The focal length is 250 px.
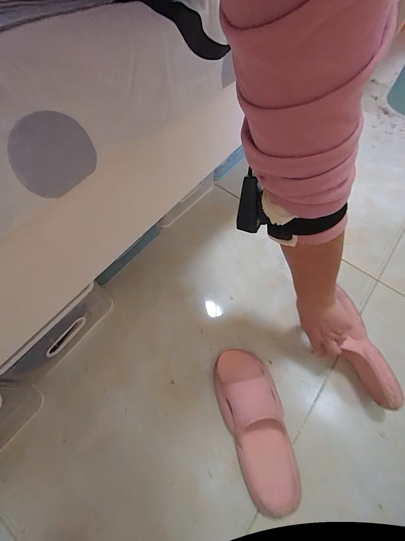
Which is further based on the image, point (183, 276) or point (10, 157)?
point (183, 276)

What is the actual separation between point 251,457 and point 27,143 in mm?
518

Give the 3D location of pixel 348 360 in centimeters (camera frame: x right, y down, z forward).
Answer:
(29.4, 18.2, 51.4)

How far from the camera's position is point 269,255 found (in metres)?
0.617

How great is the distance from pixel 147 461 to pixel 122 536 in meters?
0.103

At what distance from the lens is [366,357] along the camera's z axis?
1.437ft

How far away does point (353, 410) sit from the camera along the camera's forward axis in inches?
19.08

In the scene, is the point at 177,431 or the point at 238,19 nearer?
the point at 238,19

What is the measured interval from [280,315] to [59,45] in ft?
1.755

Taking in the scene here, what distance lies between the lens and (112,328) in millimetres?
544

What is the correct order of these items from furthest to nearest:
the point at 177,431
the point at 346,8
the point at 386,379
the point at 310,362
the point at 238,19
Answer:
the point at 310,362
the point at 177,431
the point at 386,379
the point at 238,19
the point at 346,8

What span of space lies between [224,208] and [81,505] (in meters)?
0.667

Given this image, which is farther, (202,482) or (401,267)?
(401,267)

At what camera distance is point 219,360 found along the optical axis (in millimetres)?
499

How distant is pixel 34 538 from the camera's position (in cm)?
39.8

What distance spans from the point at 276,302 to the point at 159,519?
0.438 m

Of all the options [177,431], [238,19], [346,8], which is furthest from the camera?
[177,431]

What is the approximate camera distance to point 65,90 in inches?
8.43

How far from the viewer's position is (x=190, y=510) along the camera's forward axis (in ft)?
1.379

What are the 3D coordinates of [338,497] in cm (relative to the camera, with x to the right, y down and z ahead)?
(23.2, 38.6, 43.4)

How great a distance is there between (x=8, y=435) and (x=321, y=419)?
0.565m

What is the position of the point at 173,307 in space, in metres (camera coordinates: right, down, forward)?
(-0.065, 0.083, 0.572)

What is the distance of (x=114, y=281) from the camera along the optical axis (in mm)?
580
